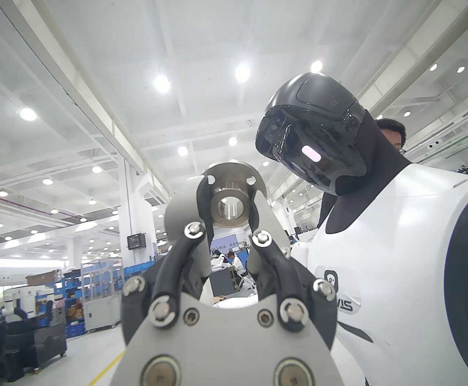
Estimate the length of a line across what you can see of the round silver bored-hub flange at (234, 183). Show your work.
True size ≈ 5.1 cm
Edges: (230, 161), (243, 224)
Size in pixels = √((243 − 230)² + (224 − 161)²) = 64 px
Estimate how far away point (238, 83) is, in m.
4.84
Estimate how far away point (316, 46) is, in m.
4.26
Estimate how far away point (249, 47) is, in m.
4.05
